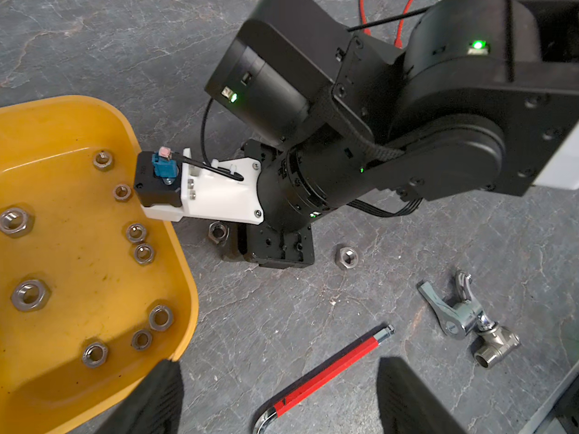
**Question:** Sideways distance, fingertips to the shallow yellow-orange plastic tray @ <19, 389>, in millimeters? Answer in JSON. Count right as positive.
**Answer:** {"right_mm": -206}

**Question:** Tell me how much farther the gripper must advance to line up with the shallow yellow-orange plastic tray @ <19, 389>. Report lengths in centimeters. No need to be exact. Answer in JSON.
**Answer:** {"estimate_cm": 10}

